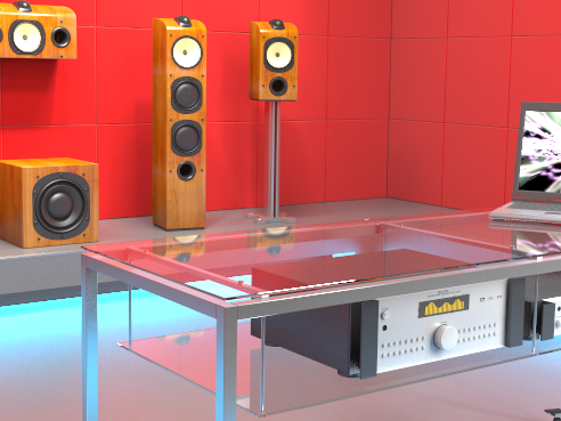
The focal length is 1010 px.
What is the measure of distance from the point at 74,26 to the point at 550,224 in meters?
3.07

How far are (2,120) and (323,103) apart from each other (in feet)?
6.46

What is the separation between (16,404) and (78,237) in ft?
4.94

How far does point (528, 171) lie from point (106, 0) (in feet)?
10.1

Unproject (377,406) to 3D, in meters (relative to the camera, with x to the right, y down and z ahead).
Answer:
(0.31, 0.62, 3.20)

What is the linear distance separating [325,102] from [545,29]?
1401 mm

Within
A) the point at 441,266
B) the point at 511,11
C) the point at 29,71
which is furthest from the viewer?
the point at 511,11

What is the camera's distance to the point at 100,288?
186 inches

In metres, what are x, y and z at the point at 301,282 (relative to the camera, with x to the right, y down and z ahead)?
(0.04, 0.12, 1.73)

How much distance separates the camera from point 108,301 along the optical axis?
180 inches

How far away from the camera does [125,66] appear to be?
209 inches

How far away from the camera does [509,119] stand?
5563 mm

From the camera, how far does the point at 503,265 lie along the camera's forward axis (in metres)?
1.99

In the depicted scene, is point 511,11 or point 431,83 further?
point 431,83

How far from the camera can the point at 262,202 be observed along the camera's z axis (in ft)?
19.4

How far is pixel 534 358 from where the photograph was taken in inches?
148

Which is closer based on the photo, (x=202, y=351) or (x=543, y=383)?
(x=202, y=351)

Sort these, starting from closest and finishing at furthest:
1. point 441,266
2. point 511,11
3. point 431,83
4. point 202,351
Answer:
point 441,266 < point 202,351 < point 511,11 < point 431,83

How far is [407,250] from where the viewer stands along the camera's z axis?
2054 mm

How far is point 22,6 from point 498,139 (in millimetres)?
2650

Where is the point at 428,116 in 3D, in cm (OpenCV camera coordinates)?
(89, -57, 609)

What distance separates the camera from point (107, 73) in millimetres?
5244

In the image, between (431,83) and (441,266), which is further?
(431,83)
